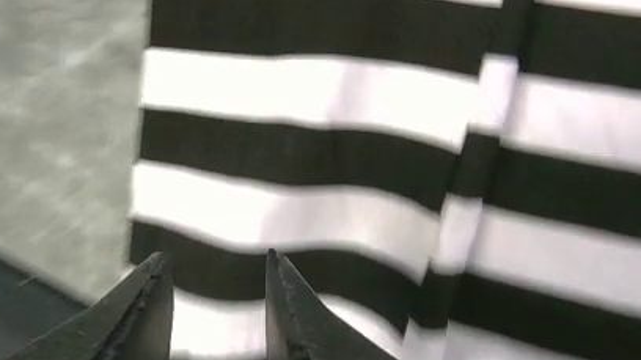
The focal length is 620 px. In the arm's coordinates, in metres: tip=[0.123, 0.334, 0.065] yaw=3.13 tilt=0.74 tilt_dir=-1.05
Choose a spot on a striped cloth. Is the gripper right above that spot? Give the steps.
Striped cloth: pixel (437, 73)
Where the gripper would land: (301, 209)
Offset right in the image ≈ 0.039 m
Offset up in the image ≈ 0.045 m
Image right, in the arm's axes = (cos(yaw), sin(yaw)) = (cos(3.13), sin(3.13)) = (-1.000, 0.012)
Image up, in the arm's axes = (-sin(yaw), cos(yaw)) = (-0.012, -1.000)
Move = offset right × image right + offset up × image up = 0.039 × (-1.000, 0.012) + 0.045 × (-0.012, -1.000) = (-0.040, -0.045) m
Target = tip + move = (0.123, 0.334) + (-0.040, -0.045) = (0.083, 0.289) m
Length of the move = √((-0.040)² + (-0.045)²) = 0.060 m
Lined up (within 0.02 m)? 0.060 ≥ 0.02, so no
